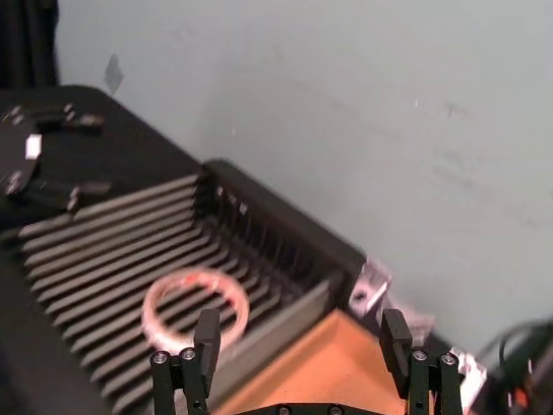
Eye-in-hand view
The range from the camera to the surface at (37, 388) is 22 cm.
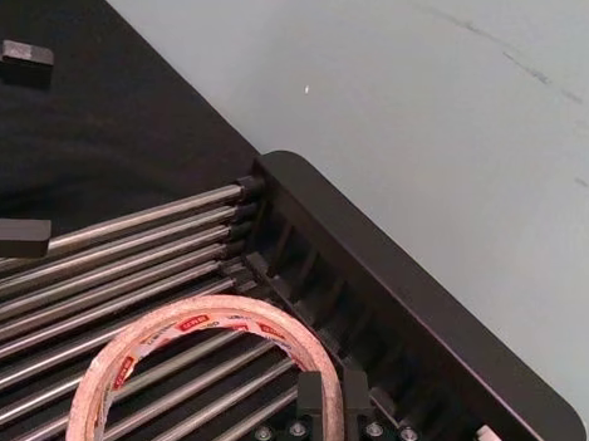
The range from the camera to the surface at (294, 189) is 28 cm.
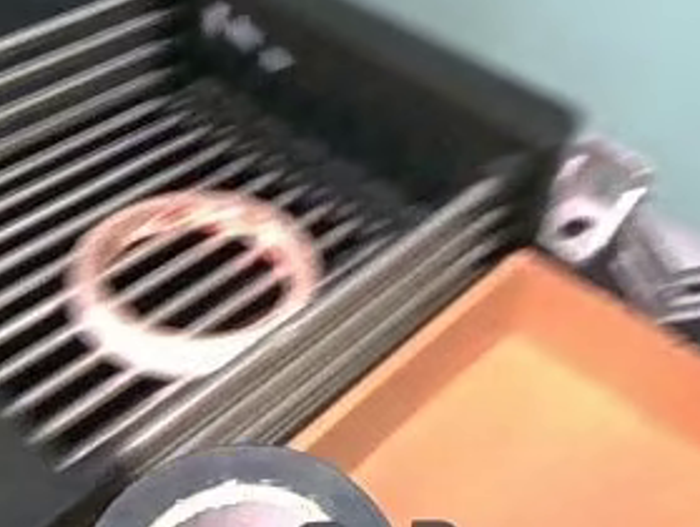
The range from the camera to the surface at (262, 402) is 30 cm.
